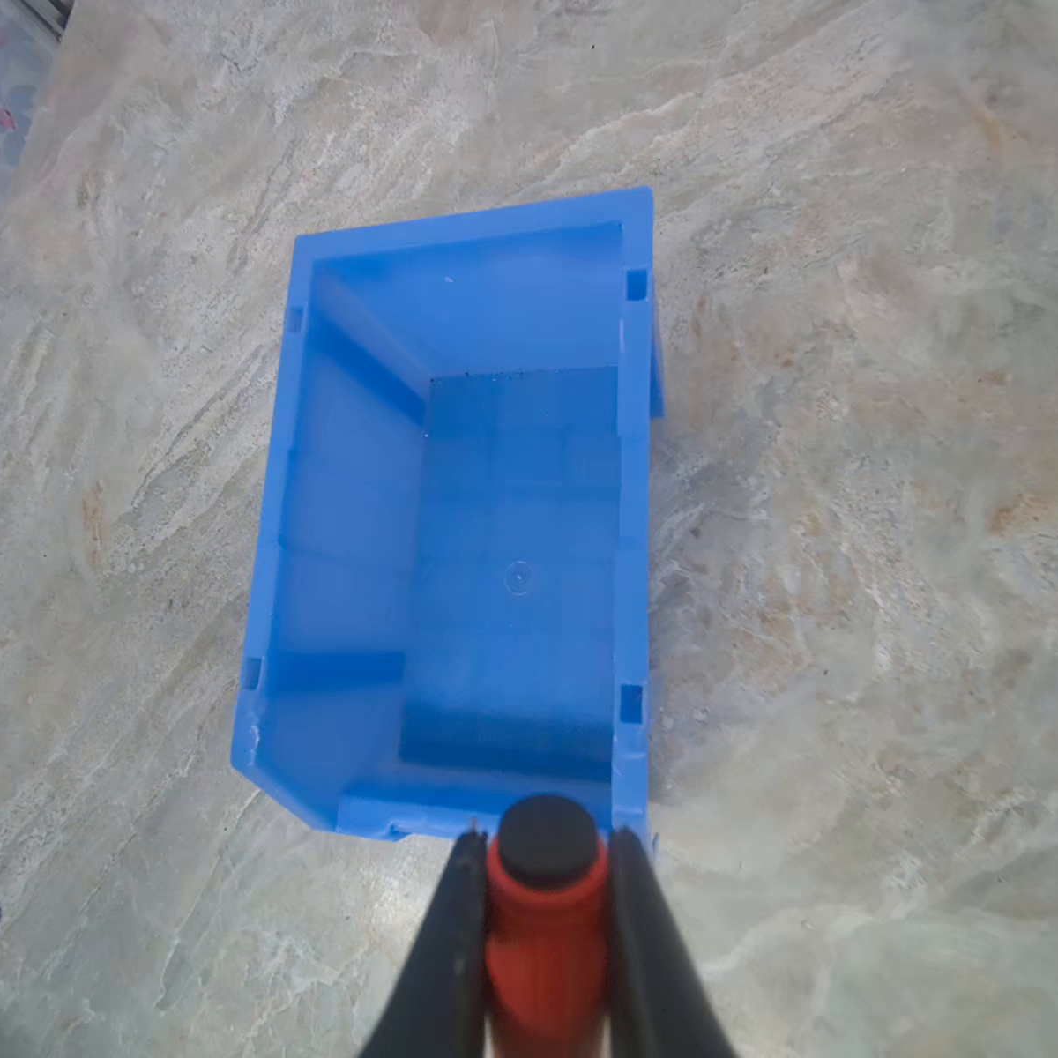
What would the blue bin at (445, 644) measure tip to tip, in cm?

roughly 24.0 cm

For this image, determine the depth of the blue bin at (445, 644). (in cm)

roughly 32.2 cm

